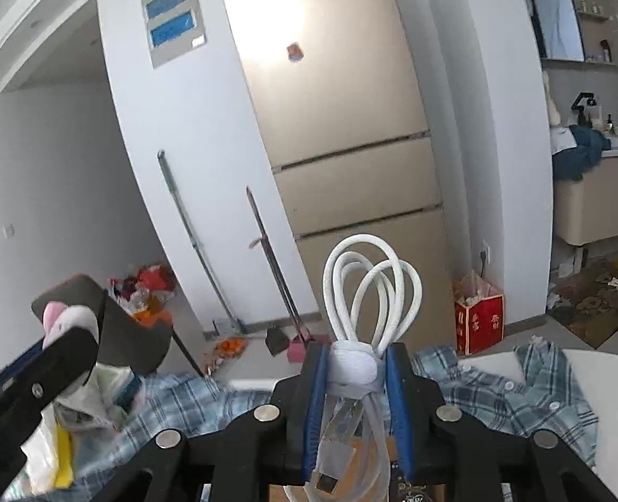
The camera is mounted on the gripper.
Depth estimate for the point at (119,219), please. approximately 2.93 m
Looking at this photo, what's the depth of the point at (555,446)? approximately 0.05 m
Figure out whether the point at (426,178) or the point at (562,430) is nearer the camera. the point at (562,430)
